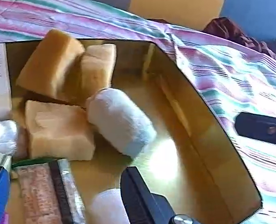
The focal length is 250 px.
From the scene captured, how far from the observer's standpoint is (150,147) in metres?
0.29

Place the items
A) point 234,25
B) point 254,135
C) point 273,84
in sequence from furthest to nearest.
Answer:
point 234,25
point 273,84
point 254,135

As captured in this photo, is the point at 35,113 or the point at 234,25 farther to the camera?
the point at 234,25

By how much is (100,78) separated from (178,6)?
826 millimetres

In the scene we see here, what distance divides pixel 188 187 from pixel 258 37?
1.01 metres

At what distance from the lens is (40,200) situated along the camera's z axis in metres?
0.19

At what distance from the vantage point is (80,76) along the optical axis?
28.2 centimetres

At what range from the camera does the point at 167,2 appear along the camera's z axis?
961mm

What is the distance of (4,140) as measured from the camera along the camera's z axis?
20.4cm

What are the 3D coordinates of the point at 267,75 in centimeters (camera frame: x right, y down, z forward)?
(33.0, -8.4, 56.4)

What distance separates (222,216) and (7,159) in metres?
0.23

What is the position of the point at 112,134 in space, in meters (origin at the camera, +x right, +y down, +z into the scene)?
(-0.024, 0.021, 0.236)

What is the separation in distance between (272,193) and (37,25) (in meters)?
0.47

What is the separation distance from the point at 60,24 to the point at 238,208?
0.41 metres

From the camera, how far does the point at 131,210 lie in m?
0.10

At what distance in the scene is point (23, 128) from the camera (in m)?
0.23

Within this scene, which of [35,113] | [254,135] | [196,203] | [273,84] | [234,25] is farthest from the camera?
[234,25]

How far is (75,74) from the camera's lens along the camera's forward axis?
0.28 metres

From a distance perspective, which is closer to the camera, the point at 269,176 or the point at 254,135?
the point at 254,135

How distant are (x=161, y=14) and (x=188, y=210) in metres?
0.89

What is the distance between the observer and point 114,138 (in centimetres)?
23.7

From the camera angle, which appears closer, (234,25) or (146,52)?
(146,52)

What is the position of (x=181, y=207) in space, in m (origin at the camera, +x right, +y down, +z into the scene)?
(0.050, 0.099, 0.252)
